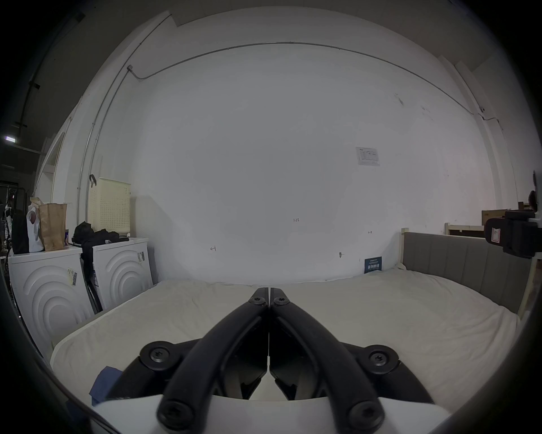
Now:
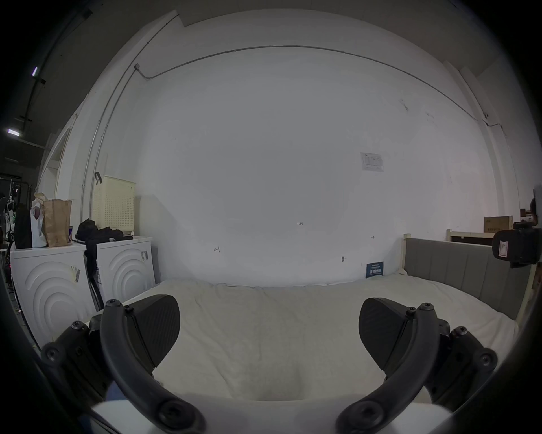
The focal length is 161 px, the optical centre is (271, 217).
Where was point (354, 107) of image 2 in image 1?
[348, 102]
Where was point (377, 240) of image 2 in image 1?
[374, 235]
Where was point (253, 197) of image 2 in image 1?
[248, 194]
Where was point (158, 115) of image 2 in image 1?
[151, 115]
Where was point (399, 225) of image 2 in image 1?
[397, 219]
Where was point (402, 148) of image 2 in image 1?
[398, 142]
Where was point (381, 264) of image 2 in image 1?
[379, 258]
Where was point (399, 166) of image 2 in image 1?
[396, 160]
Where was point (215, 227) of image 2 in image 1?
[210, 226]
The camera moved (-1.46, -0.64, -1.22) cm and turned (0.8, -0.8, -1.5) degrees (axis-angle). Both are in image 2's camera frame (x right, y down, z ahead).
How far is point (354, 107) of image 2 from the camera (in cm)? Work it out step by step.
Match in image 1: (348, 102)
Lens distortion: too large to triangulate
Depth by eye: about 118.6 cm
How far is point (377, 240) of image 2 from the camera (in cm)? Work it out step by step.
Match in image 1: (374, 235)
Lens distortion: too large to triangulate
Depth by eye: about 114.1 cm
